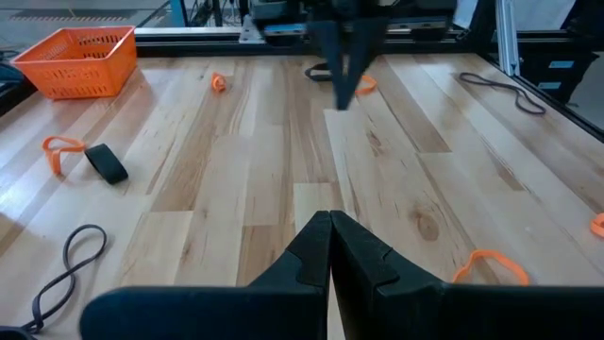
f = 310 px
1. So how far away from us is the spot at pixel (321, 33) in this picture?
10.7in
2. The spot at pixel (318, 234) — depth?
3.3in
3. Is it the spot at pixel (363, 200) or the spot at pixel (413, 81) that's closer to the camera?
the spot at pixel (363, 200)
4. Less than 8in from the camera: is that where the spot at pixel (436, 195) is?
no
